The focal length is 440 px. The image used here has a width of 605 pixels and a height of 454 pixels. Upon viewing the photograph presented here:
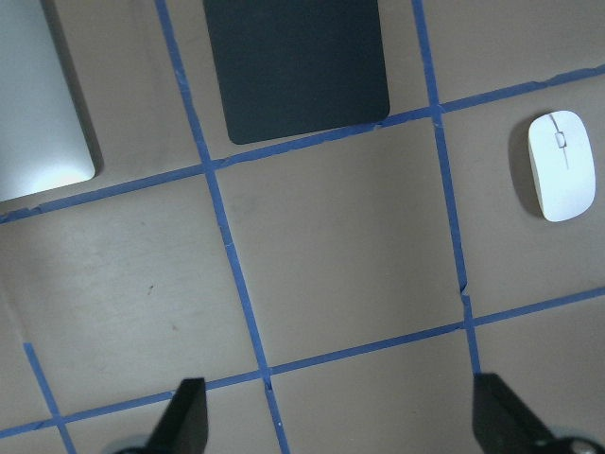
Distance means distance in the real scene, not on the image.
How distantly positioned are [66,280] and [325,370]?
30.1cm

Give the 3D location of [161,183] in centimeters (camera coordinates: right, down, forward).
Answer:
(-14.7, -4.4, 45.2)

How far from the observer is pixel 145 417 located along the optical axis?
51.0 cm

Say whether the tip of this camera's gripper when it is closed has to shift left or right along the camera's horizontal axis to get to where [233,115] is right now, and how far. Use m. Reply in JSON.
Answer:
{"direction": "left", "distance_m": 0.082}

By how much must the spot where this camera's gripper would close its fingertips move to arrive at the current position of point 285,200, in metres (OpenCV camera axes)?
(-0.032, -0.085, 0.300)

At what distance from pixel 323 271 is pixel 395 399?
181 mm

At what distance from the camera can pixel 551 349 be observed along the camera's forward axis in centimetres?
50.9

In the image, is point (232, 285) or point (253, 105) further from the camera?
point (232, 285)

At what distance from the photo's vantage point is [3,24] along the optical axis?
40.4 centimetres

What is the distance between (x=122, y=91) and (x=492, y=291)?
1.455 ft

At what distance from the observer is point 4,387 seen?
496 mm

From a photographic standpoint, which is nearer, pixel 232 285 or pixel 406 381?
pixel 232 285

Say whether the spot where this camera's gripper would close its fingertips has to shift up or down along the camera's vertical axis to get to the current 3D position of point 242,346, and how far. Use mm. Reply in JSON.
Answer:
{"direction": "down", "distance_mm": 77}

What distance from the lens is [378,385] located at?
51.2cm

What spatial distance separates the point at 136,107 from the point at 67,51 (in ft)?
0.262

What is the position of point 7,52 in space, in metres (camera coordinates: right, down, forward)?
(-0.279, -0.164, 0.410)

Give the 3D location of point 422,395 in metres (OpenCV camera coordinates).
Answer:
(0.138, 0.198, 0.517)

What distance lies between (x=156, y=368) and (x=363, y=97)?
1.218 ft

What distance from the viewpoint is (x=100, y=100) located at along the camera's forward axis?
1.415 feet

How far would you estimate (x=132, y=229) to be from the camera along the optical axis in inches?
18.15

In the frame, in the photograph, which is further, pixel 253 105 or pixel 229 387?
pixel 229 387

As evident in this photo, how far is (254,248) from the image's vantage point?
1.543 ft

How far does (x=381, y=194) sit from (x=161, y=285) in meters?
0.255

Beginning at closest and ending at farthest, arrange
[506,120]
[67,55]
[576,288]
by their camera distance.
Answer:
[67,55], [506,120], [576,288]

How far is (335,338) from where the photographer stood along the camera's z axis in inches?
19.55

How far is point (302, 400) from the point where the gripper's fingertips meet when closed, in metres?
0.381

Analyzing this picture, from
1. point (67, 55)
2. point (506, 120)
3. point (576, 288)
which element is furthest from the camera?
point (576, 288)
